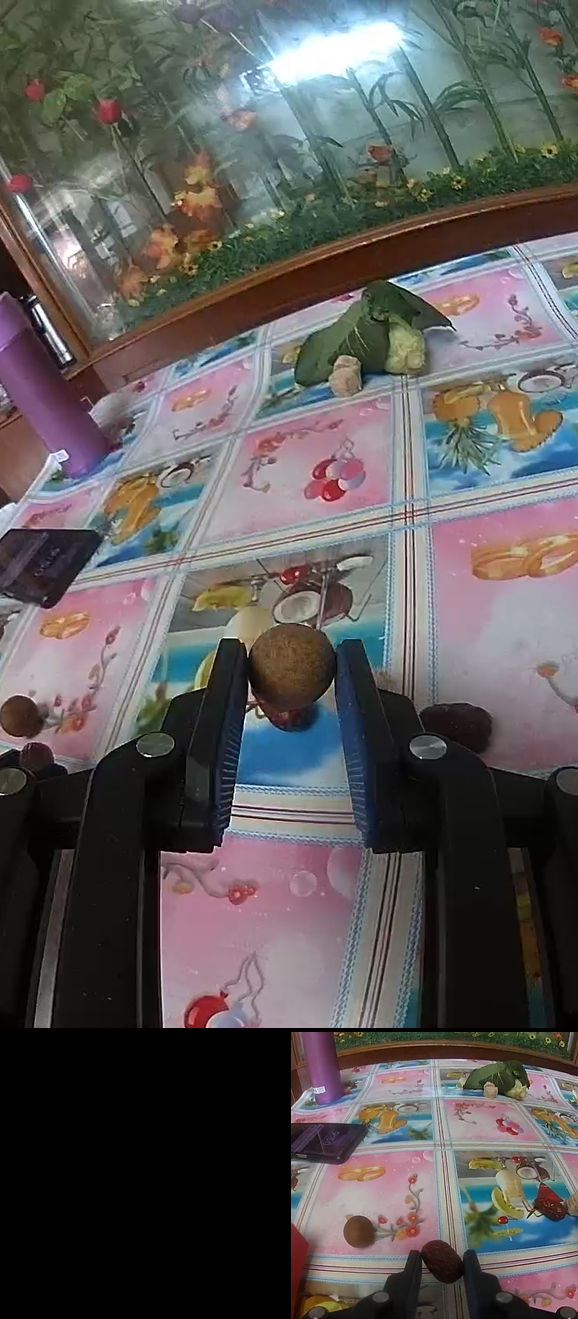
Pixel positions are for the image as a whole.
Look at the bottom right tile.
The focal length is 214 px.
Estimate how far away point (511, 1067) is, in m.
0.331
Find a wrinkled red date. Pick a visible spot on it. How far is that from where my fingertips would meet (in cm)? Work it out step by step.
Where the fingertips would meet: pixel (441, 1257), depth ≈ 13.1 cm
Wrinkled red date: pixel (443, 1266), depth ≈ 11.7 cm
Forward = object depth - fingertip depth = 11.7 - 13.1 = -1.4 cm
Right of the fingertips ≈ 0.1 cm
Down from the fingertips ≈ 0.2 cm
Total distance = sqrt(forward^2 + right^2 + down^2) = sqrt((-1.4)^2 + 0.1^2 + 0.2^2) = 1.4 cm
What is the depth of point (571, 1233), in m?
0.172
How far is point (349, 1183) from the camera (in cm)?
20.7
